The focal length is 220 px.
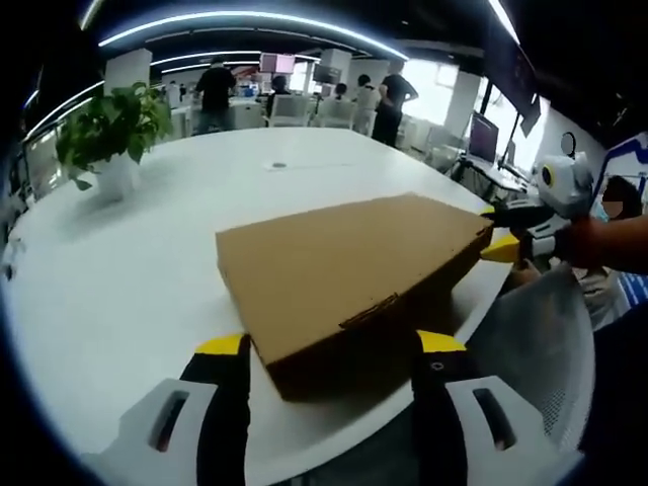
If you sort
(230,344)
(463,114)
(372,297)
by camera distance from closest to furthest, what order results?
(230,344) < (372,297) < (463,114)

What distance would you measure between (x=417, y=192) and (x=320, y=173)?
294mm

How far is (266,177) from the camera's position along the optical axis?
507mm

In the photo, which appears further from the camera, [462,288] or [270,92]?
[270,92]

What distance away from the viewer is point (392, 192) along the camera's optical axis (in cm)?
55.5

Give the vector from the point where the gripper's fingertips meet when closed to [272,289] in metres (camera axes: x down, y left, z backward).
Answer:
(-0.020, 0.035, -0.007)

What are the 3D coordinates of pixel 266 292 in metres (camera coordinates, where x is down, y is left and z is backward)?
(0.032, 0.041, -0.128)

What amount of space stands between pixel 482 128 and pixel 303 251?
3.623ft

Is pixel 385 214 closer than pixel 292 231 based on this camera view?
No

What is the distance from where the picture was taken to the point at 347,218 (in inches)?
8.99

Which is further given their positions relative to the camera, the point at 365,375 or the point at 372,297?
the point at 365,375

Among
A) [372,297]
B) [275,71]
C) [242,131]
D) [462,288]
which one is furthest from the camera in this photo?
[275,71]

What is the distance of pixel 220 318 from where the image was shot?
0.213 m

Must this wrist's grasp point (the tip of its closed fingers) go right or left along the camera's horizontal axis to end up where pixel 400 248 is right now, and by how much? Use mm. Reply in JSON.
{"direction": "right", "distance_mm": 61}

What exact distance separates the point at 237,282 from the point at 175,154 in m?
0.797

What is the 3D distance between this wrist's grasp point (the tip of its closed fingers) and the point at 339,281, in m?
0.029

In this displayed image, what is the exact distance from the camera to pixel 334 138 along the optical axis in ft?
3.223

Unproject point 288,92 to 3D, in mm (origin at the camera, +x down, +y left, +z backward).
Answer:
(-1883, 556, -2196)

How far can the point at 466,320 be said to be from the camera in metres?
0.260

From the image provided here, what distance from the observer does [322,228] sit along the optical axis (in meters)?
0.207

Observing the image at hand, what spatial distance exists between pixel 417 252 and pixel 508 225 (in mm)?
189

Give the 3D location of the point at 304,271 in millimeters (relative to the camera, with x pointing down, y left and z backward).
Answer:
(21, 19, -147)

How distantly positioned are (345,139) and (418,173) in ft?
1.430

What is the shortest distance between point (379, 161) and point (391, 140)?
222.3 centimetres

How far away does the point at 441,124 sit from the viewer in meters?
3.975

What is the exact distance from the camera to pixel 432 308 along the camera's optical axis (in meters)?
0.274

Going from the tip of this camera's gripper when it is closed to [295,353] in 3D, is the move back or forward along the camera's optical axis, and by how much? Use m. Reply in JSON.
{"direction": "back", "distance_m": 0.031}
